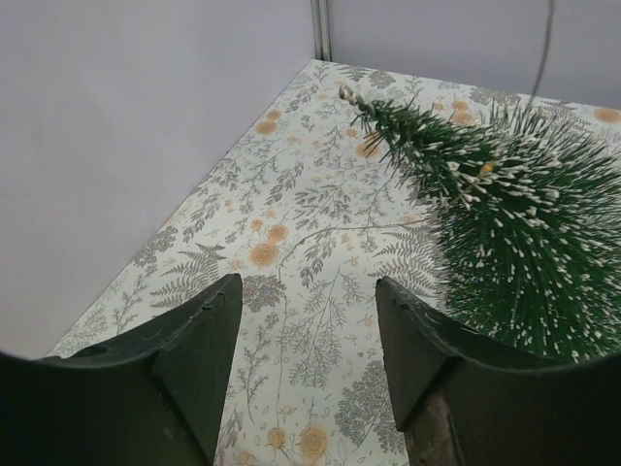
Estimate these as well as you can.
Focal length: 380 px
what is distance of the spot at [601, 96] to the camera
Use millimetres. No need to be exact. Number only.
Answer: 668
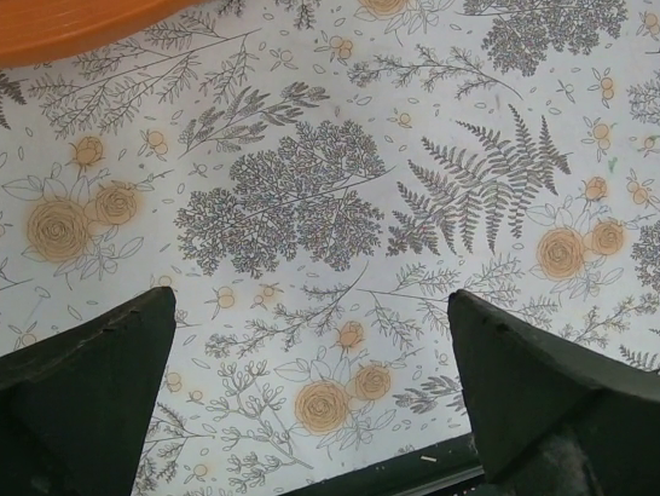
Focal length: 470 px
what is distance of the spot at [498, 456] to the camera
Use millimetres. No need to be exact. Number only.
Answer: 110
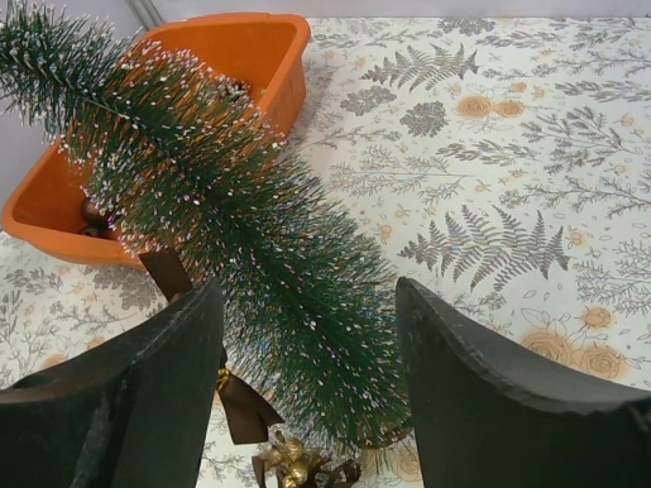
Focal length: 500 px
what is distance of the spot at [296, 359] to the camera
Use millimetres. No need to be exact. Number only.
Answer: 264
